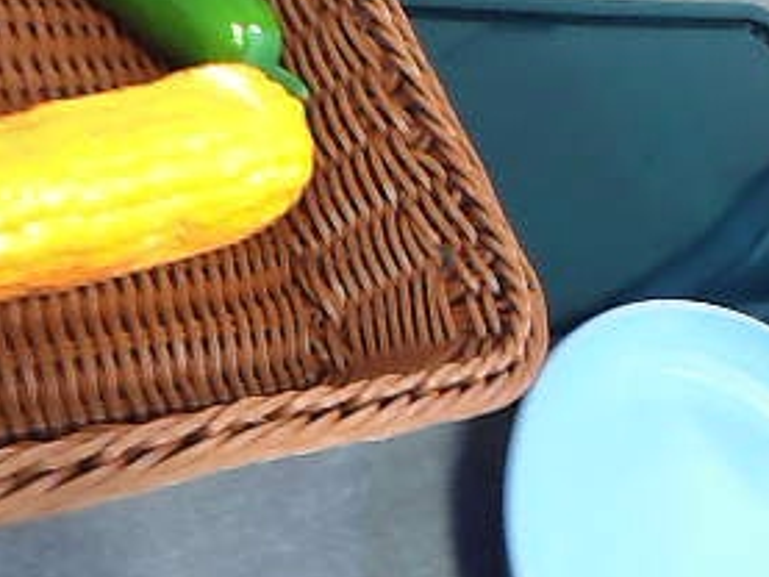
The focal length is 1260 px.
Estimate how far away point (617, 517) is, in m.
0.412
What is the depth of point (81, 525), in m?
0.321
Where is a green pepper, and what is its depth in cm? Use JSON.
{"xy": [179, 1], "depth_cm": 36.6}
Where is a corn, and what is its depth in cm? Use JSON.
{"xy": [59, 195], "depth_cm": 29.4}
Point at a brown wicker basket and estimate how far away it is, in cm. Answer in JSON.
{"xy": [381, 314], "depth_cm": 36.6}
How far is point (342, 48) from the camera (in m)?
0.381
